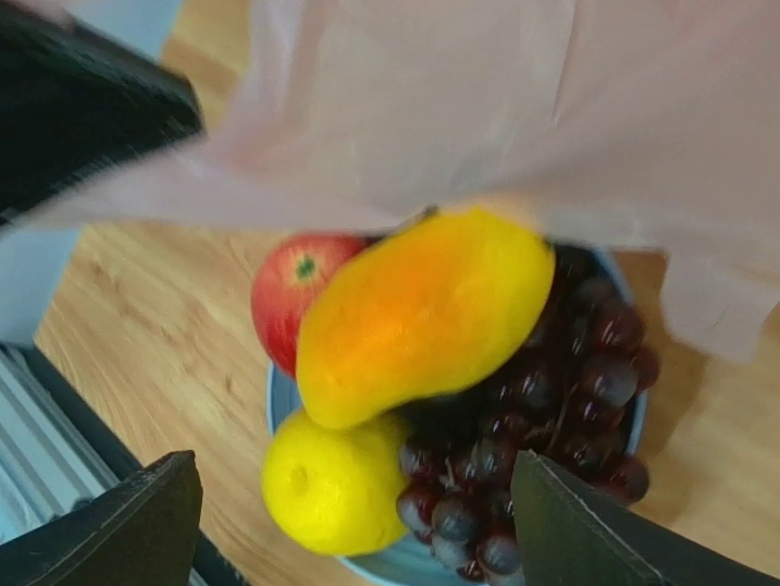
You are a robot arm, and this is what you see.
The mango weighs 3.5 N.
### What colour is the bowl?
The bowl is light blue.

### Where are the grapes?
The grapes are in the bowl, next to the mango.

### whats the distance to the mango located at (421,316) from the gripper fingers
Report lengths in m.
Around 0.109 m to the mango located at (421,316).

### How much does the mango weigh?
The mango weighs 3.5 N.

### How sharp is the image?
Soft and slightly blurry.

